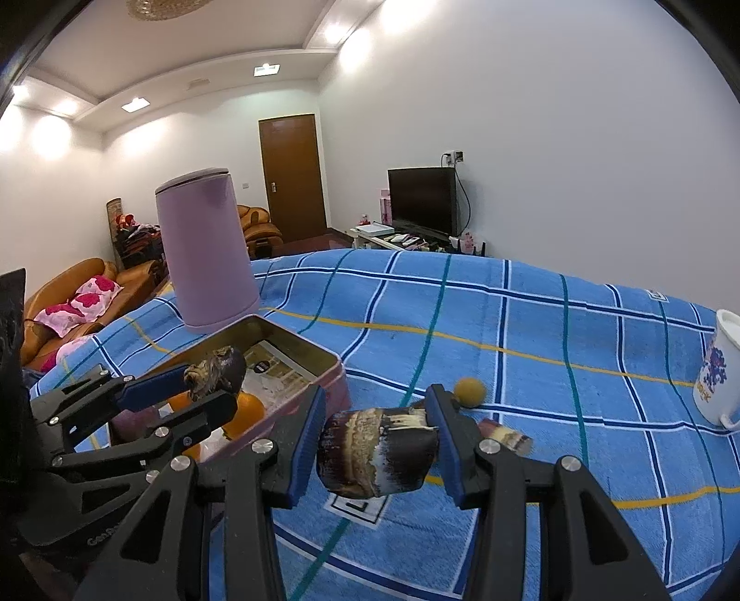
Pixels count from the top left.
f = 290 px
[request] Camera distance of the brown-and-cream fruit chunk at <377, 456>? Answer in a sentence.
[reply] The camera is 9cm from the brown-and-cream fruit chunk at <377, 456>.
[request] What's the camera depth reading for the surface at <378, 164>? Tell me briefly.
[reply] Looks like 245cm.
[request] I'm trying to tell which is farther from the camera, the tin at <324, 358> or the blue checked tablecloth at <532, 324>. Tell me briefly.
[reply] the blue checked tablecloth
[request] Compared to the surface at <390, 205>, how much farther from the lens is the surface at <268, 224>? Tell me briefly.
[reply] About 117cm further away.
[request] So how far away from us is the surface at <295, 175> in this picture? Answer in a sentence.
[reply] It's about 379cm away.
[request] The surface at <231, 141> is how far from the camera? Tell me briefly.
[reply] 317cm, roughly.
